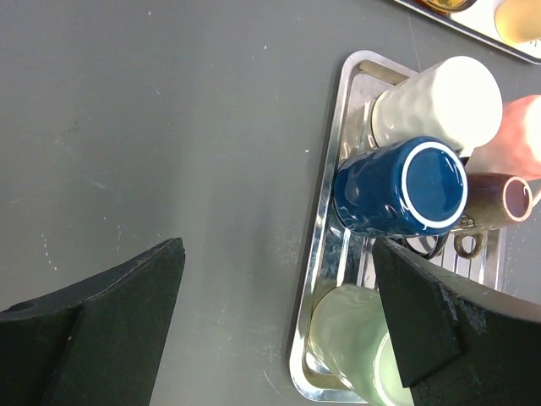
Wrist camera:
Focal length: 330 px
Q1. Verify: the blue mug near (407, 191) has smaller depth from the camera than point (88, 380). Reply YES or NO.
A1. NO

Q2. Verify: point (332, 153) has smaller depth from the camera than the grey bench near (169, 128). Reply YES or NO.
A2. NO

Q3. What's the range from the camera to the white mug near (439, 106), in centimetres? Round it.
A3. 28 cm

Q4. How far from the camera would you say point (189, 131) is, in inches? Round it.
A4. 11 in

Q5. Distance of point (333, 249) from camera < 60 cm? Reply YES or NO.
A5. YES

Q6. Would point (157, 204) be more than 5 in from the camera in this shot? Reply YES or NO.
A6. YES

